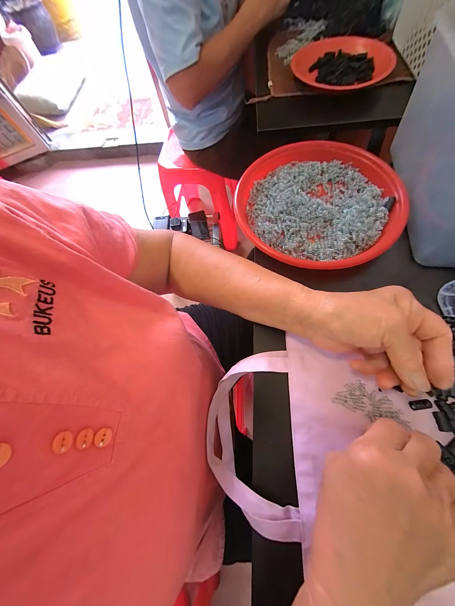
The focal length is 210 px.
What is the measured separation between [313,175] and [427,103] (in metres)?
0.170

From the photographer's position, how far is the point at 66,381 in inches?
5.67

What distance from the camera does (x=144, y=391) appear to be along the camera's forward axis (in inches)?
7.22

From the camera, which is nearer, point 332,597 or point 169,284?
point 332,597

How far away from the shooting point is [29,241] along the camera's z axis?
145mm

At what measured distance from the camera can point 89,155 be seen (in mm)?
1617

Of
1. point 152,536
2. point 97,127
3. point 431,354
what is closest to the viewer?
point 152,536

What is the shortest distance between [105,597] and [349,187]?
498mm

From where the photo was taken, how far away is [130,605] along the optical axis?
0.134 metres

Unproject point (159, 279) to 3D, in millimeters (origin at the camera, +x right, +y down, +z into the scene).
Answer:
(-95, -33, 292)

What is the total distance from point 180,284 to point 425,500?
29.2 cm

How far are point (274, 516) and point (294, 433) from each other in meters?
0.072

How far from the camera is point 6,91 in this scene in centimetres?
138.3

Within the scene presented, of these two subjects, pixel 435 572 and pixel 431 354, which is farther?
pixel 431 354

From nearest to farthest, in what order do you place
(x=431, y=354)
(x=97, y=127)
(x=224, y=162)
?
1. (x=431, y=354)
2. (x=224, y=162)
3. (x=97, y=127)

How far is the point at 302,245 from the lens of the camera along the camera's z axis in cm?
30.8

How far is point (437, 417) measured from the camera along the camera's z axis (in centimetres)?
21.8

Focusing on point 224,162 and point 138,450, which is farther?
point 224,162

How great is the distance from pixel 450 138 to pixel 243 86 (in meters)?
0.626

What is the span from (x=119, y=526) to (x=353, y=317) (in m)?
0.231

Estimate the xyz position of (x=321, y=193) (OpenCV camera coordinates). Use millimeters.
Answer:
(154, -180, 343)

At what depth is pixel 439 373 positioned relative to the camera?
173 millimetres

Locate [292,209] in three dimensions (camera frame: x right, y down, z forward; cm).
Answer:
(10.0, -14.4, 32.3)
